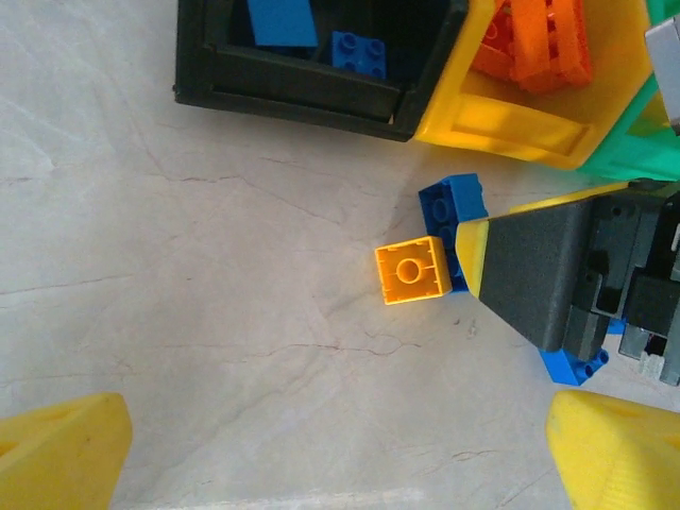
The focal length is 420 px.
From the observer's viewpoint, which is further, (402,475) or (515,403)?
(515,403)

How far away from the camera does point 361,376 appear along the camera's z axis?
224 millimetres

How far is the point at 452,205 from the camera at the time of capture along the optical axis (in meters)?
0.23

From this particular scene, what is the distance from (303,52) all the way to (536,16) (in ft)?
0.47

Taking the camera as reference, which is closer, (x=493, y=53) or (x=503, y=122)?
(x=503, y=122)

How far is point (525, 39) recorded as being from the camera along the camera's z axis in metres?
0.25

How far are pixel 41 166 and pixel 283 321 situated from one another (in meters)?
0.13

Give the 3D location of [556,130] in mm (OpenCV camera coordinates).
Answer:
(130, -74, 241)

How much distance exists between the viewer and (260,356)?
0.21m

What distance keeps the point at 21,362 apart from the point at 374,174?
194mm

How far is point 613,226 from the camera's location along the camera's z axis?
0.462 ft

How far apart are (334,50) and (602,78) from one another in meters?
0.16

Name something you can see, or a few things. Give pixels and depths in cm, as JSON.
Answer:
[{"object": "black bin", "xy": [299, 96], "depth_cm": 19.7}, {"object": "yellow-orange bin", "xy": [510, 121], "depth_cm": 23.0}, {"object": "yellow brick", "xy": [411, 271], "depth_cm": 22.4}]

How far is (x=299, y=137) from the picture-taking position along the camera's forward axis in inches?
9.10

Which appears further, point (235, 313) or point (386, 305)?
point (386, 305)

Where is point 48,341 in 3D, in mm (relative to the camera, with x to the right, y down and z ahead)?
(-122, 36, 176)

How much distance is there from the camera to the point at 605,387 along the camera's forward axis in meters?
0.29

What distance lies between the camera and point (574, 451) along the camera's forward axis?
84mm
